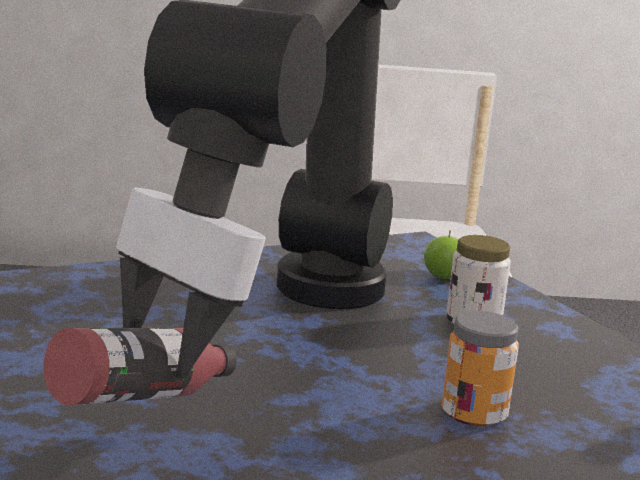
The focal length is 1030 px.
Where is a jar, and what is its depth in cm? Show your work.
Position in the image: (478, 276)
Endpoints: (451, 277), (506, 284)
Size in pixels = √((506 - 451)² + (284 - 277)²) = 55 px
True size ≈ 6.5 cm
Distance = focal length · true size / size in pixels = 1030 · 6.5 / 55 = 121.7 cm
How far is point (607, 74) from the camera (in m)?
3.313
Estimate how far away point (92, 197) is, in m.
3.363
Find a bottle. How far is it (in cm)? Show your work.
Position in the image: (126, 365)
Endpoints: (140, 328), (140, 399)
Size in pixels = 399 - 328 = 71 px
True size ≈ 5.9 cm
Distance = focal length · true size / size in pixels = 1030 · 5.9 / 71 = 85.6 cm
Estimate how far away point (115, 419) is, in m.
0.973
